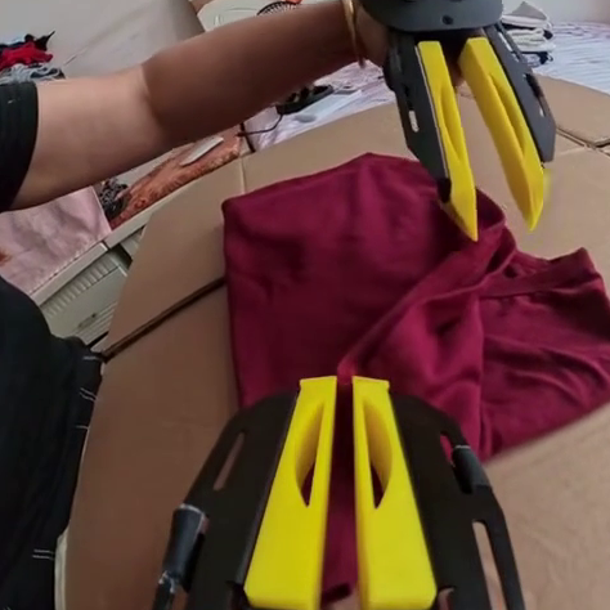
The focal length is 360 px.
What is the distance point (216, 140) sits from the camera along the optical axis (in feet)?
7.307

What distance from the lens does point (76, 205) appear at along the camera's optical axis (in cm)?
203.0

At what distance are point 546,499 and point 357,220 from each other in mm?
621

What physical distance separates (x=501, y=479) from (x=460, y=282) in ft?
0.941

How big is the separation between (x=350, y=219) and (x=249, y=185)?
0.583 m

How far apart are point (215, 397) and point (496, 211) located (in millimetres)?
580

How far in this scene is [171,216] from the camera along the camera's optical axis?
135.8cm

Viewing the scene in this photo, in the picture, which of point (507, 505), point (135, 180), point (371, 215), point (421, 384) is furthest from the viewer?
point (135, 180)

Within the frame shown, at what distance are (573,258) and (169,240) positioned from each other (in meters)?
1.118

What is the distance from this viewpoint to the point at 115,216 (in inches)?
84.62

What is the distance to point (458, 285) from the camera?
49.9 centimetres

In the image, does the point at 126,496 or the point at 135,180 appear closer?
the point at 126,496

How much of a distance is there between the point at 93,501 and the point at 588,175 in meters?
1.195

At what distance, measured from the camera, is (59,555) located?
0.467 meters

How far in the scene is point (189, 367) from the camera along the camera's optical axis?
662 millimetres

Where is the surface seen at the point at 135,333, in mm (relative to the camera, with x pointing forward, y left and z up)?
(843, 417, -57)

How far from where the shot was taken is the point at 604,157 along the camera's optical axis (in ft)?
2.179

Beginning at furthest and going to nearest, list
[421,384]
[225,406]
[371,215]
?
1. [371,215]
2. [225,406]
3. [421,384]

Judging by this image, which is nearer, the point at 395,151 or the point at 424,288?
the point at 424,288

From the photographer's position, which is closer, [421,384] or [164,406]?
[421,384]

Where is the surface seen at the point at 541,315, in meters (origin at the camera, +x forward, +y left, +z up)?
(0.433, -0.323, -0.003)

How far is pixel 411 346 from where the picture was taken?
0.434 m

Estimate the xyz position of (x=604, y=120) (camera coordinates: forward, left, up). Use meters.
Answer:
(0.805, -0.866, 0.617)
